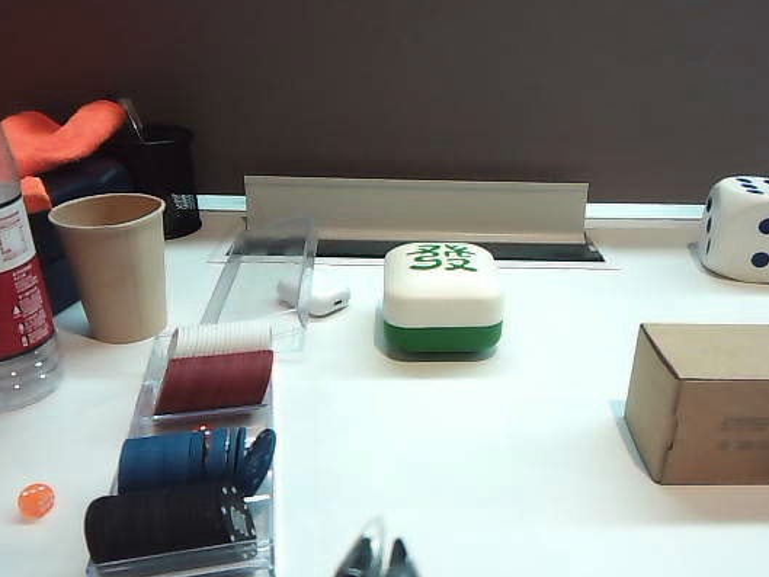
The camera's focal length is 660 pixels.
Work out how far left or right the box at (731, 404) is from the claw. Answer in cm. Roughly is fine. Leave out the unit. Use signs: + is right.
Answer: +16
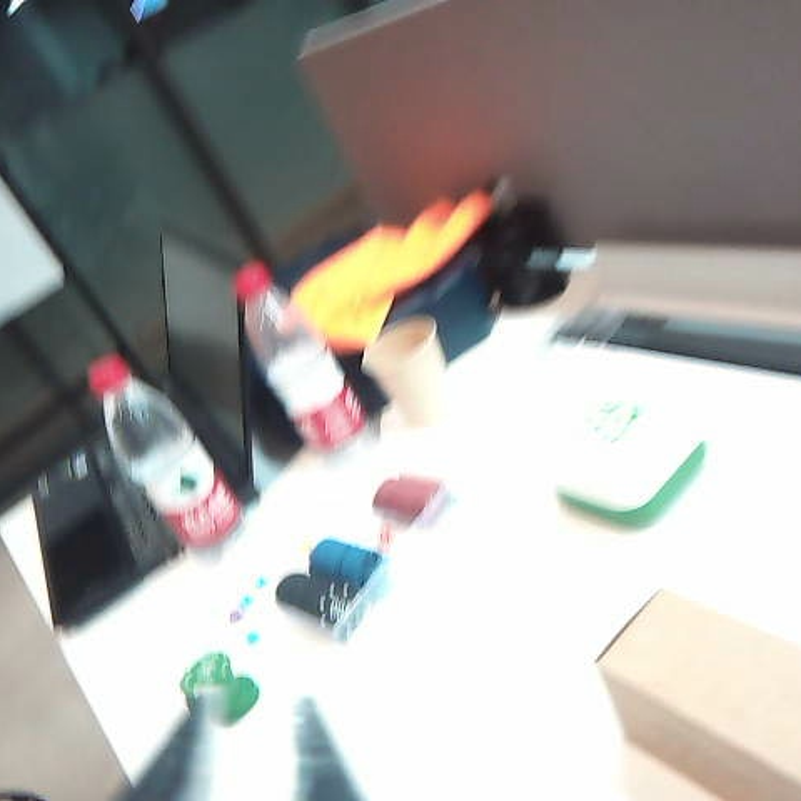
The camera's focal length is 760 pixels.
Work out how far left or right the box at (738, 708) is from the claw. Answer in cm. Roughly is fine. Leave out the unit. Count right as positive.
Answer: +19
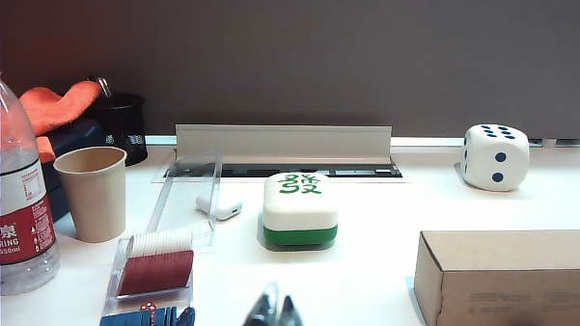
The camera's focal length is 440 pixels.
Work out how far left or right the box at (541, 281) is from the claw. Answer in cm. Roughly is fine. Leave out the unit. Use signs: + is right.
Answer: +20
